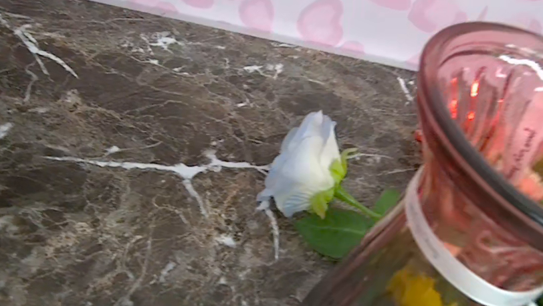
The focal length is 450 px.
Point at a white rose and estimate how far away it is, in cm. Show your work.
Position in the image: (309, 169)
Endpoints: (284, 214), (333, 121)
Apparent size = √((333 - 284)² + (214 - 121)²) = 105 px
Real size ≈ 7.4 cm
Distance from the camera = focal length · real size / apparent size = 450 · 7.4 / 105 = 31.7 cm
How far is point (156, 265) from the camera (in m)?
0.30
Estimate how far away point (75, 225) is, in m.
0.31
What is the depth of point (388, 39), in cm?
54.7
